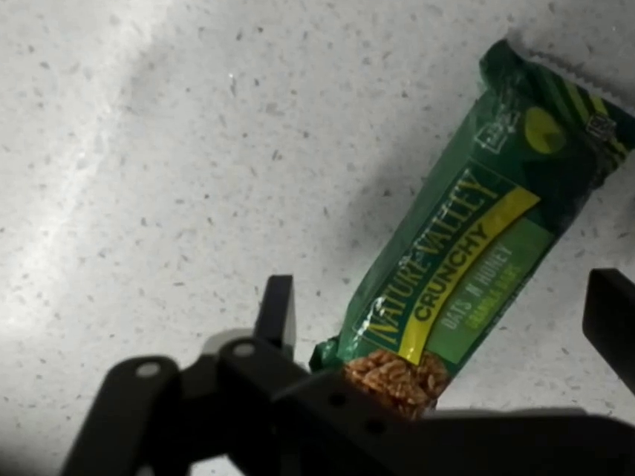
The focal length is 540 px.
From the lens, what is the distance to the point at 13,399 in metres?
0.224

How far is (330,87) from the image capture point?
16.3 centimetres

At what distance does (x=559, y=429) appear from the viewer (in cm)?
9.3

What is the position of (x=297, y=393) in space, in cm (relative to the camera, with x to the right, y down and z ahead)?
(-0.3, 2.7, 9.5)

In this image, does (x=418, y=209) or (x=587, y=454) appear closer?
(x=587, y=454)

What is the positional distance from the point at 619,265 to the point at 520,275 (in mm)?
47

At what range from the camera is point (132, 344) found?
20.8 cm

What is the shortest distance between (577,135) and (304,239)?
0.088 meters

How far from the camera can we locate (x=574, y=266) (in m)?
0.177

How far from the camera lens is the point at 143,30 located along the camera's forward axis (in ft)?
0.530

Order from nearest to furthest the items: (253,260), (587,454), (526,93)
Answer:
1. (587,454)
2. (526,93)
3. (253,260)

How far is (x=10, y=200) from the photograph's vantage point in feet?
0.617

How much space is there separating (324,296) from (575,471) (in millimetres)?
115

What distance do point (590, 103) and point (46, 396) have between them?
222 mm

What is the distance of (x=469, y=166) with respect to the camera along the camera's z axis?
0.144 meters

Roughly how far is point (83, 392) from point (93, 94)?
118mm

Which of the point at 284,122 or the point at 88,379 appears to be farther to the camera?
the point at 88,379

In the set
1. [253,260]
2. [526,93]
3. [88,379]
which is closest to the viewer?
[526,93]

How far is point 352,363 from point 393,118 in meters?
0.077

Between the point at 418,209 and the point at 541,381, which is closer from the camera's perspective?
the point at 418,209

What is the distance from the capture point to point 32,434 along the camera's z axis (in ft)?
0.758

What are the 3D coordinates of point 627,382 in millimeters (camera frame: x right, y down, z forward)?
(79, 37, 135)

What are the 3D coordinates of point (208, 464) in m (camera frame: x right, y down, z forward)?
(-0.045, 0.094, 0.228)
